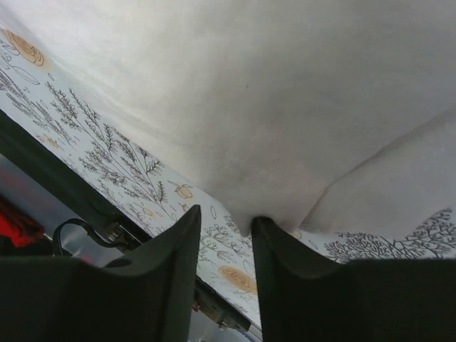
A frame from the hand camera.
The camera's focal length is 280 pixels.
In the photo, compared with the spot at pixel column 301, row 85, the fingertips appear lower.
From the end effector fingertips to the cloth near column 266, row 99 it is 7.7 centimetres.
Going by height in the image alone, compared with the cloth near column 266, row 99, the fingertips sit lower.
